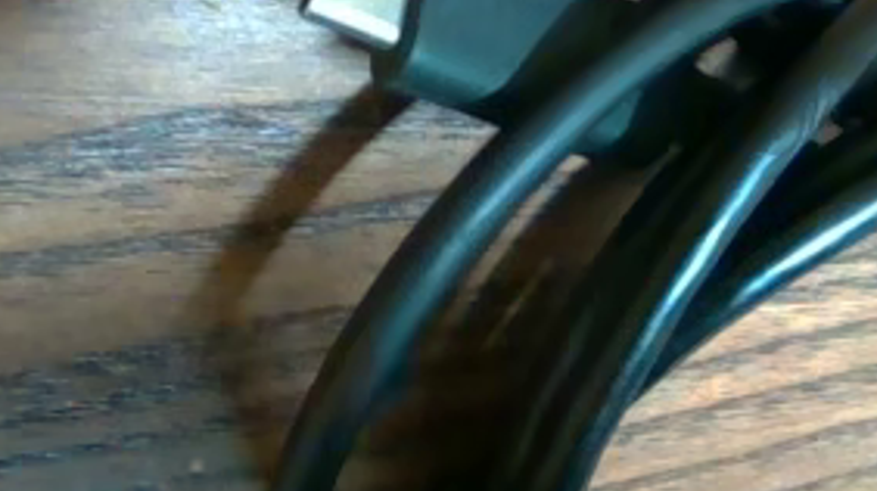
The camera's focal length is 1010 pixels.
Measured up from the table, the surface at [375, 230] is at 0.0 centimeters.
